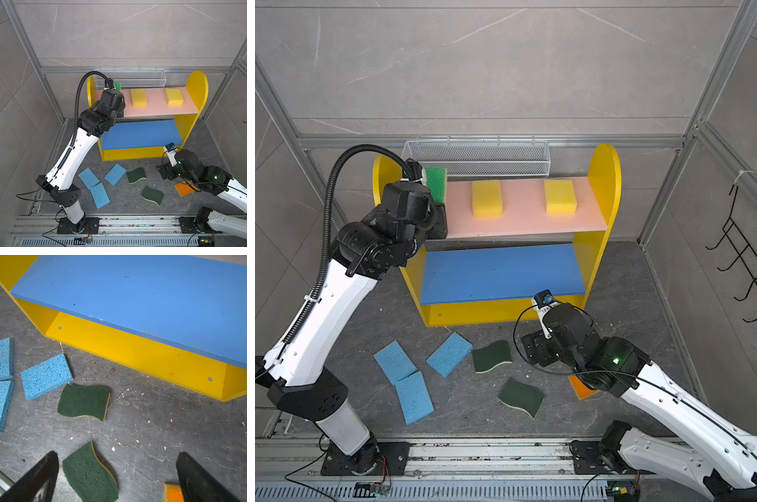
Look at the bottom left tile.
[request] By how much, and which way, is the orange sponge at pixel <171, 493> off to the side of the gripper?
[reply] 0.095 meters to the right
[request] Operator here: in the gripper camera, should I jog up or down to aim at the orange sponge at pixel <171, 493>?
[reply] down
